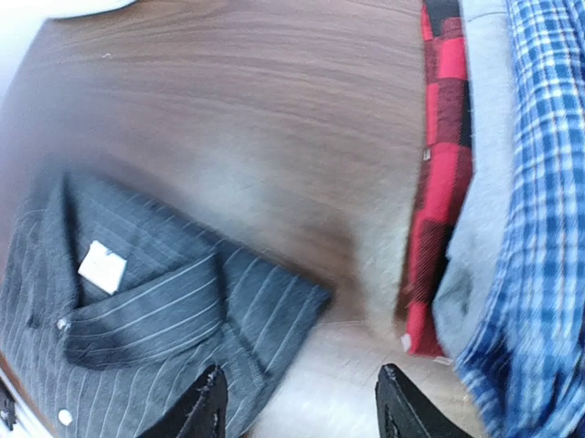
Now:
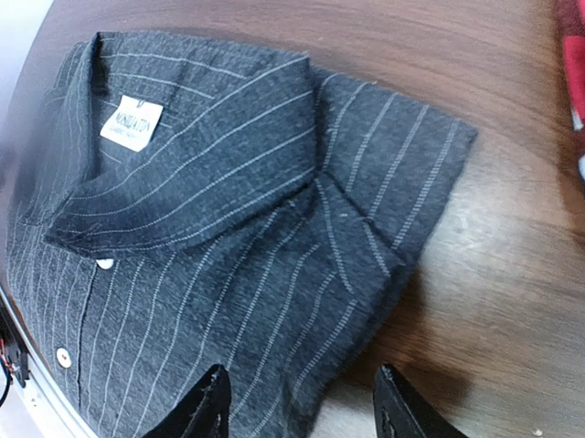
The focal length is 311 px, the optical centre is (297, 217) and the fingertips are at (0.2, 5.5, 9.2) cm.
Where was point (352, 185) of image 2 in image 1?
[242, 333]
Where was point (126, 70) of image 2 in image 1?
[94, 216]
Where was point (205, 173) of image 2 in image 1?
[158, 323]
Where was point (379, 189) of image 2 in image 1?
[258, 337]
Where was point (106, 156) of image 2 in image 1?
[86, 285]
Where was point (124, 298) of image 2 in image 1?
[112, 384]
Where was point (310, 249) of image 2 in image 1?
[223, 364]
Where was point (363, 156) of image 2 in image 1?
[248, 317]
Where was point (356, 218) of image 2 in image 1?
[244, 352]
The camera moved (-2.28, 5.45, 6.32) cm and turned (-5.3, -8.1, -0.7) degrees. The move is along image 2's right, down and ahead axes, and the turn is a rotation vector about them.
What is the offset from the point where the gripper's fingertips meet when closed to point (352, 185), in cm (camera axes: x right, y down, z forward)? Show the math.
In image 1: (242, 333)
Lens distortion: too large to triangulate
Depth by eye ≈ 9.4 cm
Right of the camera = (x - centre x) × depth / focal length = (352 - 297) × 9.4 / 311 = 1.7 cm
Down from the camera = (y - centre y) × depth / focal length = (185 - 217) × 9.4 / 311 = -1.0 cm
Offset = (right, down, depth) - fingertips = (1.7, -1.0, 9.4) - (0.2, 5.5, 9.2) = (1.5, -6.5, 0.2) cm
Between the fingers? no
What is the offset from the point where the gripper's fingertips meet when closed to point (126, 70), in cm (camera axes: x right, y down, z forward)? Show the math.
In image 1: (94, 216)
Lens distortion: too large to triangulate
Depth by eye ≈ 12.5 cm
Right of the camera ≈ -8.4 cm
Down from the camera ≈ -7.2 cm
Offset = (right, down, depth) - fingertips = (-8.4, -7.2, 12.5) - (0.2, 5.5, 9.2) = (-8.6, -12.7, 3.3) cm
Between the fingers? no
